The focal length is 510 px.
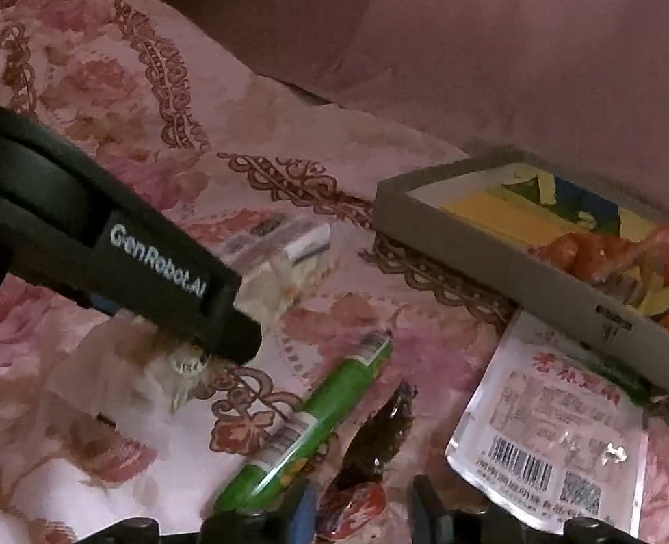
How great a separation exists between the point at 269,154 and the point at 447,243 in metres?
0.249

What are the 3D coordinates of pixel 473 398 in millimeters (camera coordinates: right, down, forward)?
(66, 59, 233)

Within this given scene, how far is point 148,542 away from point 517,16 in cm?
69.6

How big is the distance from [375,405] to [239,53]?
808 millimetres

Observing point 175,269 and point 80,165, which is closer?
point 80,165

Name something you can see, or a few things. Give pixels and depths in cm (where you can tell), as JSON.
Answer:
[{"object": "grey tray", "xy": [492, 258], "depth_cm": 31.3}, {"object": "silver pouch", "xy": [554, 436], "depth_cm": 22.2}, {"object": "packet", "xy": [287, 258], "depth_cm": 22.2}, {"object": "dark brown snack", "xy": [379, 436]}, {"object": "small red-wrapped snack", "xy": [349, 505]}, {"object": "green stick", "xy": [315, 423], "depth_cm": 21.4}]

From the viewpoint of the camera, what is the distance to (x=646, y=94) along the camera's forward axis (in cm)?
50.8

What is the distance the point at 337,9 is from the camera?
74.3cm

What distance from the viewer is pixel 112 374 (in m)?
0.167

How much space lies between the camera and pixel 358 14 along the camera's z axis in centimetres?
71.7

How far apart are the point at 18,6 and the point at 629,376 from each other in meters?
0.786

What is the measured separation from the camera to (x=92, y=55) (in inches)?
17.99

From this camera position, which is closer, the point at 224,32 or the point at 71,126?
the point at 71,126

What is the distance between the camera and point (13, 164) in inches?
3.09

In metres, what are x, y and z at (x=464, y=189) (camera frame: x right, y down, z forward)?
(0.116, -0.078, 0.453)

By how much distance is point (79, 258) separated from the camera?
0.089 metres

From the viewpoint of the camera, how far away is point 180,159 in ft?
1.453

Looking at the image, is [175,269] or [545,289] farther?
[545,289]
